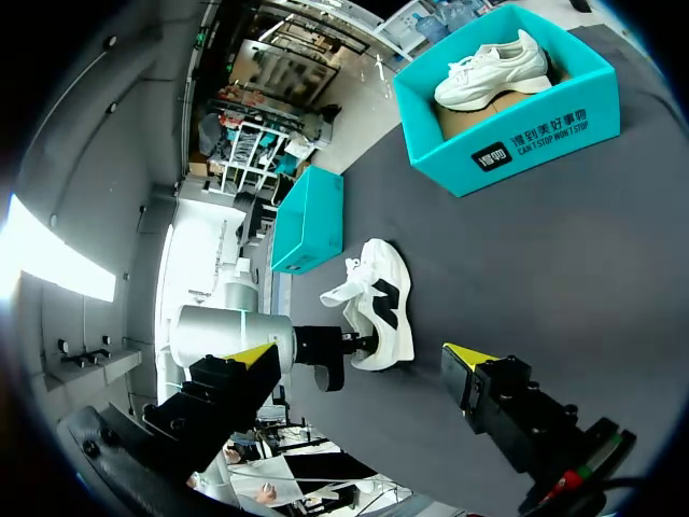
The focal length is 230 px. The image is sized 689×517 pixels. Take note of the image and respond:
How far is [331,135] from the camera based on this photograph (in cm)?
306.2

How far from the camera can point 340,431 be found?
584 mm

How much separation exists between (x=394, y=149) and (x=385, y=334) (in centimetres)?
48.9

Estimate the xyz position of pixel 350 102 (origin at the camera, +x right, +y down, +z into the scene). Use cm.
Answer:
(-17.1, -245.7, 278.8)

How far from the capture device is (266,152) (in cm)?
330.1

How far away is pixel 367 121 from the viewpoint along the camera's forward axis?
7.458ft

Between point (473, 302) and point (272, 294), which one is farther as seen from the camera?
point (272, 294)

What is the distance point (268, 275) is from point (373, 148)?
4.024 feet

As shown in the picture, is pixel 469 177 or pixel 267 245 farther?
pixel 267 245

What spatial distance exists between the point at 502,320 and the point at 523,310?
4.0cm

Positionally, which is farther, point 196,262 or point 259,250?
point 196,262

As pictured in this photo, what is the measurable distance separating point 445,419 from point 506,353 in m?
0.176

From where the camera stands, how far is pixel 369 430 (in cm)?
48.3

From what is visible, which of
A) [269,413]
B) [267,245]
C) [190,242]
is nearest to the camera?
[267,245]

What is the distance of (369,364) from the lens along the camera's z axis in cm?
39.9

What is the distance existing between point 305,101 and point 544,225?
5433 mm

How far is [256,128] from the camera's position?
2717mm

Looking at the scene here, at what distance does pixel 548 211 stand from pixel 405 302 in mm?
324

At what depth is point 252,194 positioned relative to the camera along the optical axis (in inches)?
165.03

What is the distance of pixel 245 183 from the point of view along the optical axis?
164.90 inches

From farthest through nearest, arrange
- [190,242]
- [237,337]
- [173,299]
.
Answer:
1. [190,242]
2. [173,299]
3. [237,337]

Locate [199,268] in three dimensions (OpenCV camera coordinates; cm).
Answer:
(-327.6, 7.1, 373.1)

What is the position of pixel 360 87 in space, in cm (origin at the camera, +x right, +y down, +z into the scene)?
(-2.4, -267.3, 264.6)
